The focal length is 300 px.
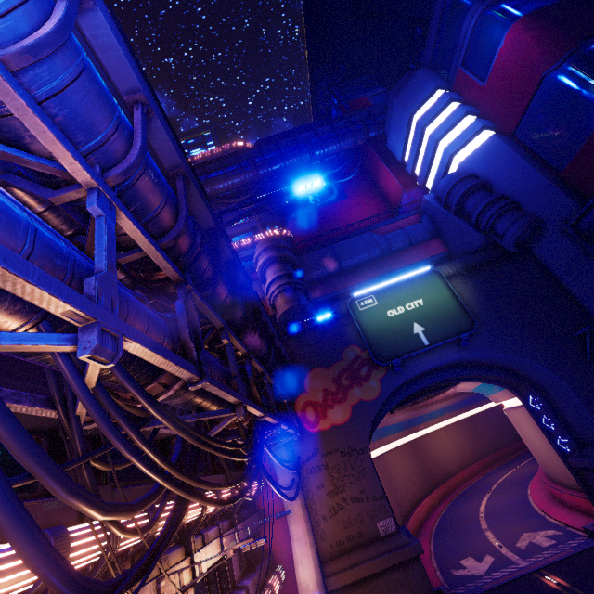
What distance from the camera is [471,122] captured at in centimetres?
2717

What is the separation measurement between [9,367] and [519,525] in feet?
112

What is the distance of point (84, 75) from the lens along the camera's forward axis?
384 cm

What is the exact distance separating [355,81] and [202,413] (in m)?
57.5

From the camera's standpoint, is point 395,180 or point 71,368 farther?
point 395,180

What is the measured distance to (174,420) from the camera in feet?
15.1

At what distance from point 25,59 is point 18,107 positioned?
48 cm

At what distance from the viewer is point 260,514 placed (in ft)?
61.8

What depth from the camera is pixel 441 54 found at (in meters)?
29.8

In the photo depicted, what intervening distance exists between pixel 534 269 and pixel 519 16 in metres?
19.3

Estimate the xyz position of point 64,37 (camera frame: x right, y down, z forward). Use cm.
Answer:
(-258, -288, 330)

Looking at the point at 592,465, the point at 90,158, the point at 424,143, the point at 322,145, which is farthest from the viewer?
the point at 322,145

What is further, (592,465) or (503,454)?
(503,454)

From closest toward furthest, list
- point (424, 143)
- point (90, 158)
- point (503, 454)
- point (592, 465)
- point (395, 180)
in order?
1. point (90, 158)
2. point (592, 465)
3. point (424, 143)
4. point (395, 180)
5. point (503, 454)

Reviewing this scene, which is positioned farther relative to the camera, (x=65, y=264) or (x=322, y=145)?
(x=322, y=145)

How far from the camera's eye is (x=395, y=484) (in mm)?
34594

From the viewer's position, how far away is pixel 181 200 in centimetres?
614

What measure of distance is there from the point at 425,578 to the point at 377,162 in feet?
135

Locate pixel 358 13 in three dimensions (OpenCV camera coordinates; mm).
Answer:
(10800, -49614, 51969)

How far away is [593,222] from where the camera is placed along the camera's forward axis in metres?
19.5

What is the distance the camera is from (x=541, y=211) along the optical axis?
2262cm

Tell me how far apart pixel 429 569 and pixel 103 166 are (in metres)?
31.2

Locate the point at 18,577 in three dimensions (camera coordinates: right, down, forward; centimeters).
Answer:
(-448, 451, 477)
